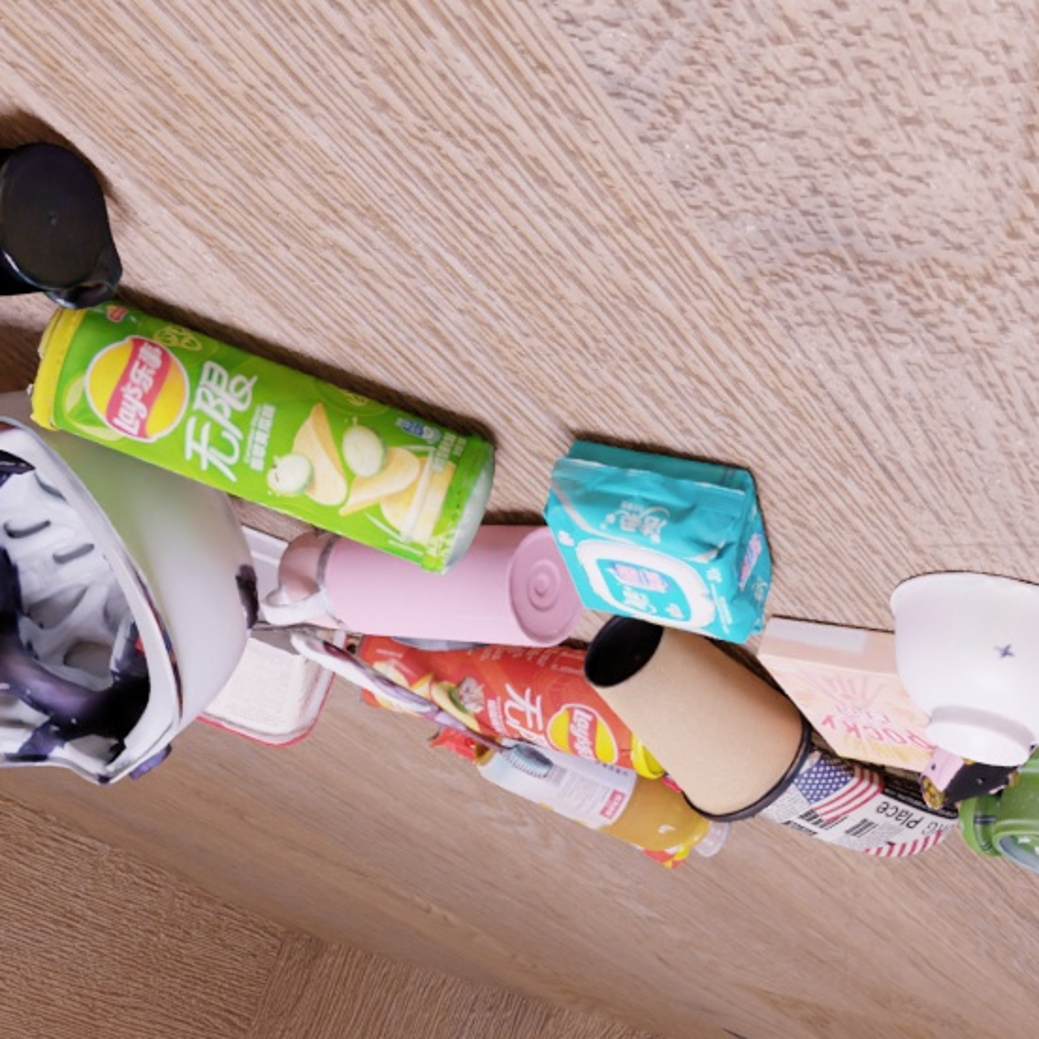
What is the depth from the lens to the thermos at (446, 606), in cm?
98.1
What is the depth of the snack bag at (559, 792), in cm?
129.1
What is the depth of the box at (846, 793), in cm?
110.5
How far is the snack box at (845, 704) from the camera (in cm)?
97.7
